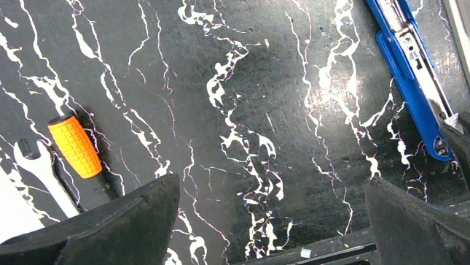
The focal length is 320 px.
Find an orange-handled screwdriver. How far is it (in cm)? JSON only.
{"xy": [68, 133], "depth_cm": 29.6}
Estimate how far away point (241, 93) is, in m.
0.307
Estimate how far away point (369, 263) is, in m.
0.390
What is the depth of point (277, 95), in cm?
30.9
